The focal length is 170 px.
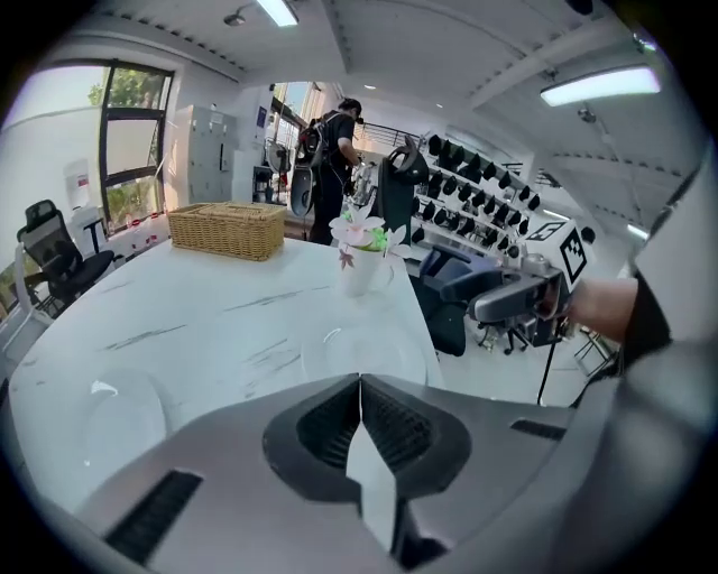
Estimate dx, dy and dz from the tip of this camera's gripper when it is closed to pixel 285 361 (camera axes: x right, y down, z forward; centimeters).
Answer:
(-9.0, 2.9, 6.7)

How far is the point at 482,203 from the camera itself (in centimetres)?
183.0

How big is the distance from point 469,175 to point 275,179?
3.934 meters

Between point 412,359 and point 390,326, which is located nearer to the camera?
point 412,359

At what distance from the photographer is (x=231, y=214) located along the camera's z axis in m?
0.282

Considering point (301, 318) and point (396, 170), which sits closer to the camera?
point (301, 318)

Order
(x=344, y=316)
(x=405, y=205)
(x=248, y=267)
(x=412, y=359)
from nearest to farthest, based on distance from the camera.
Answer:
(x=412, y=359) → (x=344, y=316) → (x=248, y=267) → (x=405, y=205)

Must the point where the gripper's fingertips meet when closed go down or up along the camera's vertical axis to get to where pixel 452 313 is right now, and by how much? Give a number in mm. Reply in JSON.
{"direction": "down", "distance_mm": 78}

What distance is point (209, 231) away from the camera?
0.294 meters

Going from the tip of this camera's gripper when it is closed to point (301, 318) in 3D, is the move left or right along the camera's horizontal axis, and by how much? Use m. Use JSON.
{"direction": "left", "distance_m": 0.089}

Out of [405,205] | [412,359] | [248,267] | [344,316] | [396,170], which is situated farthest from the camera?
[405,205]

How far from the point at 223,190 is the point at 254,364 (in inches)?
131.29

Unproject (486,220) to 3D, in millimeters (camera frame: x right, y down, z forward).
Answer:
(1880, -1018, 2017)

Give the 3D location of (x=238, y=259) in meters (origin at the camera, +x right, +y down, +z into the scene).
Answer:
(-0.265, -0.068, 0.329)

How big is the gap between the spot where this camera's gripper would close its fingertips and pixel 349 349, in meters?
0.106

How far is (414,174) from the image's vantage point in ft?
1.907

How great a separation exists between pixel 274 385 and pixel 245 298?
0.507ft

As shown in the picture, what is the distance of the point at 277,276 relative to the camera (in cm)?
30.9

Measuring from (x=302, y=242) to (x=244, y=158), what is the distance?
3392mm

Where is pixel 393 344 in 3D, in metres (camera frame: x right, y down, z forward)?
(0.051, 0.079, 0.233)

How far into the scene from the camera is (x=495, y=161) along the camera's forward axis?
1.508 metres

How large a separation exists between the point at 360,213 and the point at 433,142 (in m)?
2.304

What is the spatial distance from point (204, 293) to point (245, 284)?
0.071m

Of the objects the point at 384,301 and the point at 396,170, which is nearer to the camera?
the point at 384,301

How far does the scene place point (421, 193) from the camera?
1.983m

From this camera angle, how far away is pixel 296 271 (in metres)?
0.336

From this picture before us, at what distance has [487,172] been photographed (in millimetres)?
1634
